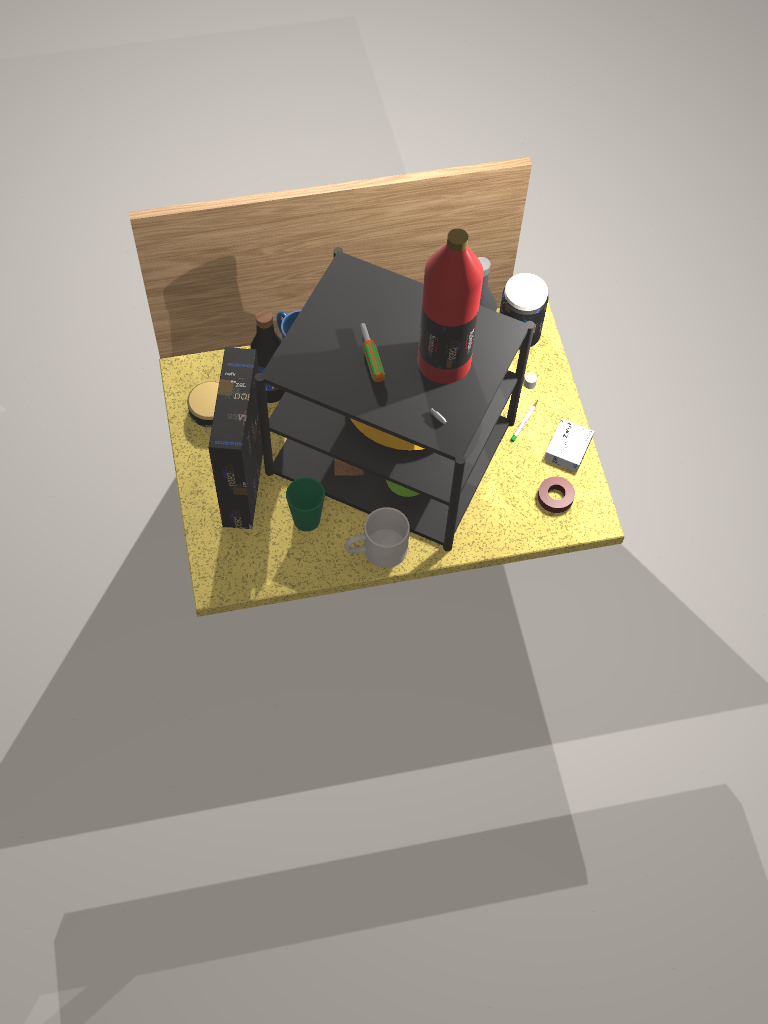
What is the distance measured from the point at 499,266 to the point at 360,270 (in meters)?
0.698

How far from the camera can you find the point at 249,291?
2.779 m

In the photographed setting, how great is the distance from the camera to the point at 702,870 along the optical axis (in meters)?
2.902

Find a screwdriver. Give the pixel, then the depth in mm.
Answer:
[372,356], 2145 mm

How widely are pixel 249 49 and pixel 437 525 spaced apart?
2301mm

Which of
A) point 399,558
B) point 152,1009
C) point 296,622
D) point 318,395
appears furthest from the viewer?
point 296,622

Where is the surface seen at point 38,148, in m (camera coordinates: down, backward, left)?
(-1.061, -3.857, 1.009)

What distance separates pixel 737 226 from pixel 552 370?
1521mm

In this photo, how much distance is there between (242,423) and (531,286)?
2.156 ft

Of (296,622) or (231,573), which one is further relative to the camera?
(296,622)

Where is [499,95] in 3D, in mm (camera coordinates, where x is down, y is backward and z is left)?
(-1262, -4002, -350)

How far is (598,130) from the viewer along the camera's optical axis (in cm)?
394.3

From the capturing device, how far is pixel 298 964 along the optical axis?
278.8 centimetres

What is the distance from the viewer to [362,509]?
2.373 m

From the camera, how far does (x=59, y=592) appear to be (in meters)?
3.184

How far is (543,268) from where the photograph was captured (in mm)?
3690

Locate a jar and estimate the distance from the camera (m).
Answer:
[526,301], 2.442 m

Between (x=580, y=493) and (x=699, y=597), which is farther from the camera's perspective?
(x=699, y=597)

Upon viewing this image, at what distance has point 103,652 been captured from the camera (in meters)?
3.113
